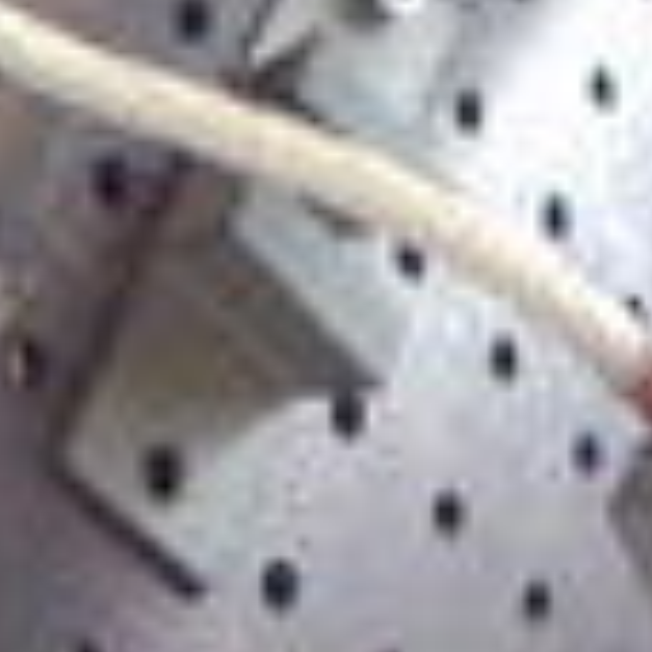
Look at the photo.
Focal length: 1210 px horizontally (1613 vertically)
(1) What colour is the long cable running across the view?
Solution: Cream or off-white
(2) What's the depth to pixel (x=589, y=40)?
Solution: Approximately 0.231 meters
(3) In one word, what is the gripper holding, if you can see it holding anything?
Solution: Nothing
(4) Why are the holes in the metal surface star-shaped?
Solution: The holes aren't star-shaped; they look round.
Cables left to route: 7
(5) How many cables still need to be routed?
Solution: There are 7 cables left to route.
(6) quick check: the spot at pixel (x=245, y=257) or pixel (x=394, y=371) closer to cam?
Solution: The spot at pixel (x=245, y=257)
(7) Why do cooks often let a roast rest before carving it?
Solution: Resting helps the meat keep more of its juices when it is cut.
